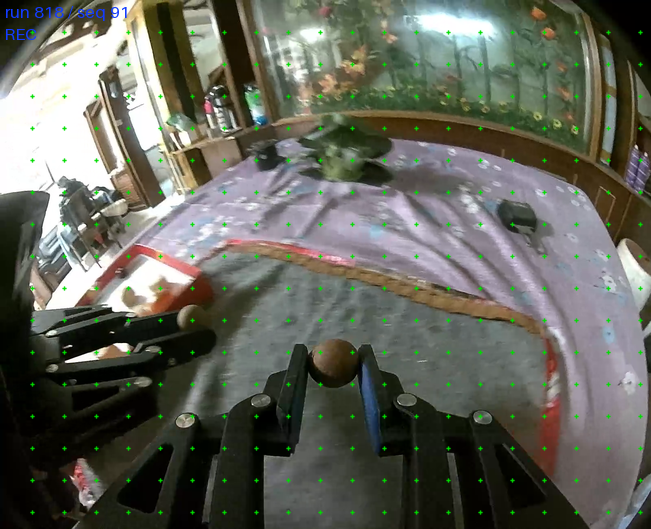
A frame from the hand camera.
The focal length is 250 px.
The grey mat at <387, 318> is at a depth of 19.5 centimeters.
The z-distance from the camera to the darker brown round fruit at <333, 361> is 10.5 centimeters.
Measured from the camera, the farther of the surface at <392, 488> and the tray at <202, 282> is the tray at <202, 282>.
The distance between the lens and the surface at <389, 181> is 36.7 centimeters.
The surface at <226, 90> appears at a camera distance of 129.0 centimeters.
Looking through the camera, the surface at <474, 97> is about 75.0 centimeters away.
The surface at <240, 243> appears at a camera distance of 29.9 centimeters.
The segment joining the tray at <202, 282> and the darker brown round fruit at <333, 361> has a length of 18.9 centimeters.
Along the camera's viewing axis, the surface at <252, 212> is 37.6 centimeters out.
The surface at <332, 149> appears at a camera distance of 34.9 centimeters.
